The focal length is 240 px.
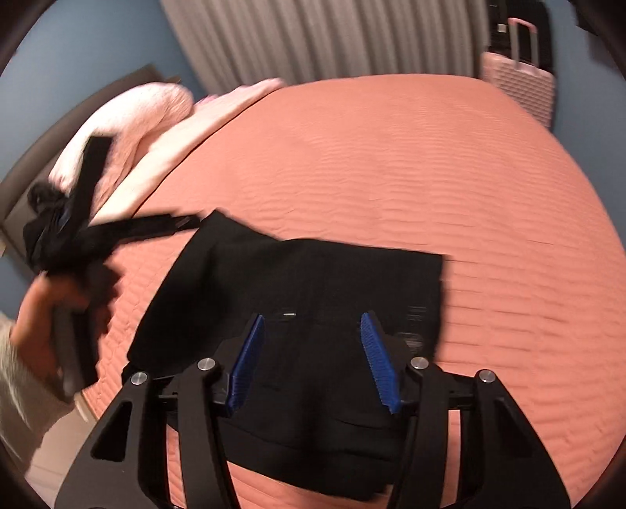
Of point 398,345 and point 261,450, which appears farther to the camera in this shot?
point 261,450

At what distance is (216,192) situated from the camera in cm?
44.4

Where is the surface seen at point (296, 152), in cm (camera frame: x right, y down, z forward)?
(-3.0, -21.0, 45.7)

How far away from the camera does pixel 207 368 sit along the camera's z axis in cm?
6.9

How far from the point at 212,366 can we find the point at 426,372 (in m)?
0.072

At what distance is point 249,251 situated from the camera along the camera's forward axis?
270 mm

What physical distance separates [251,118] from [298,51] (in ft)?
3.388

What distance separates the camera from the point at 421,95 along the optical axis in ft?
1.822

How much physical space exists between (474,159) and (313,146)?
312 mm

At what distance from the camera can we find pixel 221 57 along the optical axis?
1328 millimetres

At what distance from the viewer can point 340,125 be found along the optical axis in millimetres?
498

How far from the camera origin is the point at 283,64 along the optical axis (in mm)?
1314

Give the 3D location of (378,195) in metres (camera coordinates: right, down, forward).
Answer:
(0.093, -0.086, 0.319)

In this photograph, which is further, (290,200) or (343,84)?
(343,84)

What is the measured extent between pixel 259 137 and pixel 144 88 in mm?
793

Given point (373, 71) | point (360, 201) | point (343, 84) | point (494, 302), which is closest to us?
point (494, 302)

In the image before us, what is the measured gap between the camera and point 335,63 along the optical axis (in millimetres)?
1193
